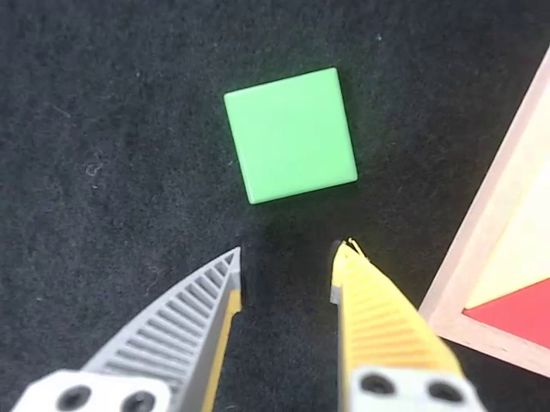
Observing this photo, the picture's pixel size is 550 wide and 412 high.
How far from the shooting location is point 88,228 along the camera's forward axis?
5.32 inches

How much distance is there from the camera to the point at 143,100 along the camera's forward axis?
0.417 feet

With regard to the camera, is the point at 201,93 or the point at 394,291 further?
the point at 201,93

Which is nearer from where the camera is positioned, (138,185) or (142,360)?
(142,360)

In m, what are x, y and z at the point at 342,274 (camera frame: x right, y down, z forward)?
(0.022, 0.021, 0.115)

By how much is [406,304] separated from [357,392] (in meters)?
0.034

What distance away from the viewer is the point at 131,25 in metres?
0.123

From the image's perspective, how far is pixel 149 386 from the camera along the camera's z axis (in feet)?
0.234

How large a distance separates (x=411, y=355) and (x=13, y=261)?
0.131 m

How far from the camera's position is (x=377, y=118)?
0.422ft

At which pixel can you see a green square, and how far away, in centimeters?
(290,135), 11.9 centimeters

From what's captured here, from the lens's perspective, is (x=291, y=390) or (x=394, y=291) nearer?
(x=394, y=291)

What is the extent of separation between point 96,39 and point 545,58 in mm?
143

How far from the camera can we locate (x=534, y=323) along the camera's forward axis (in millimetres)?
135

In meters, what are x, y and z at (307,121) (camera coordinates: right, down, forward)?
(0.013, -0.024, 0.119)

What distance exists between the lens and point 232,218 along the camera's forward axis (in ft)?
0.441

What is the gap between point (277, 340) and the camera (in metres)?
0.143

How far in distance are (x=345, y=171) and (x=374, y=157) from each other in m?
0.016
